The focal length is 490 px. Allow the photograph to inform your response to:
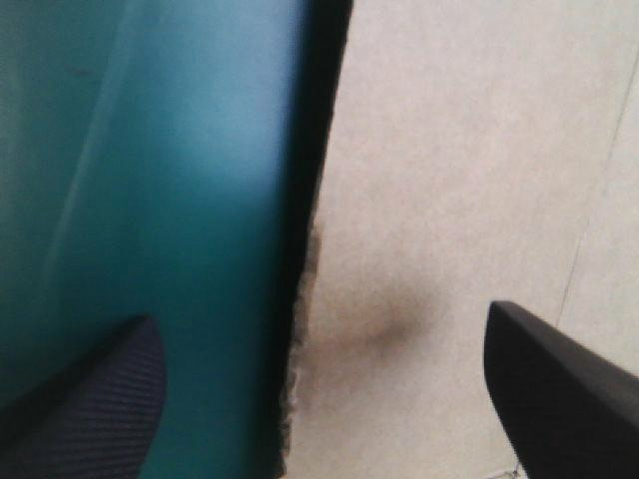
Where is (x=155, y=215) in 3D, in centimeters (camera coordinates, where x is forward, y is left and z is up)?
(11.6, 3.8, 0.0)

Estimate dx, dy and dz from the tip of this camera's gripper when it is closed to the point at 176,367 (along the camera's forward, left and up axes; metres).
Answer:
(0.008, 0.037, -0.008)

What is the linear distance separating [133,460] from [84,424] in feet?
0.079

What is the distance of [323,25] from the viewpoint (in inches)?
4.75

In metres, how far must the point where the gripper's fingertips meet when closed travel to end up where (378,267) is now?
0.028

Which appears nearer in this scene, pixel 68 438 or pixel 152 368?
pixel 68 438

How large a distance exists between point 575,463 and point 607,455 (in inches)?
0.44

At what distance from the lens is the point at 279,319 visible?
0.446 feet

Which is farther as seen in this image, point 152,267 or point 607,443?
point 152,267

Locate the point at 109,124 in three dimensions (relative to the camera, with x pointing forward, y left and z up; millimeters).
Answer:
(108, 45, 20)

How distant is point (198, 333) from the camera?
128mm

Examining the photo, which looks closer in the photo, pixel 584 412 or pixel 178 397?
pixel 584 412

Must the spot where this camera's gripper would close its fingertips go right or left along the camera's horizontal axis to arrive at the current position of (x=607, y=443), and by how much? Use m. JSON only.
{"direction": "right", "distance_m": 0.041}

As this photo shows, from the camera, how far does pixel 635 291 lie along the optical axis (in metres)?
0.191

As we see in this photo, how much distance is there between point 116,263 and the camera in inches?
4.56

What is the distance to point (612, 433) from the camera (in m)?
0.071

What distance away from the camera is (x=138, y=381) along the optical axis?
0.343ft

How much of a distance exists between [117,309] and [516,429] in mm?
93

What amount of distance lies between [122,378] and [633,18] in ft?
0.573

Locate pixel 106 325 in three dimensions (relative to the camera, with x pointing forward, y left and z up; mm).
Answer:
(119, 50, -26)

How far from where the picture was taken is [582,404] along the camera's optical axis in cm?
8.0

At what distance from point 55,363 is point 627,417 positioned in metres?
0.115

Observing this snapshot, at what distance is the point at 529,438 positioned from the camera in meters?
0.099

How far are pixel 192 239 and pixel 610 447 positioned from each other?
92 mm
